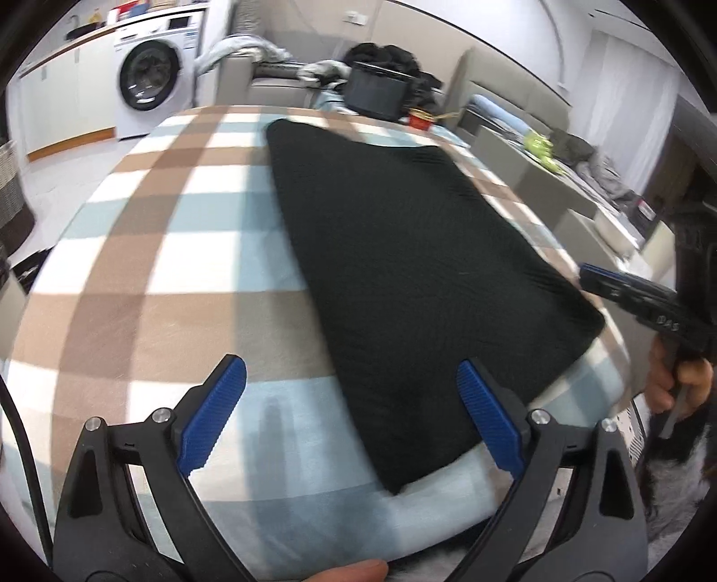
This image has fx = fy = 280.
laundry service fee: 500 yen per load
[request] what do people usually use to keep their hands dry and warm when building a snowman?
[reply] waterproof gloves or mittens
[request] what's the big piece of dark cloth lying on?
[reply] it's lying on a table with a checkered cover.
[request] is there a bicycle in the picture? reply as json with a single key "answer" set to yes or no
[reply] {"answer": "no"}
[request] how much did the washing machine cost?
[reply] can't tell from the photo
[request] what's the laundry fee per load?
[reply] 500 yen
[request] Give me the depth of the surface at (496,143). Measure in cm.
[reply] 93.6cm.
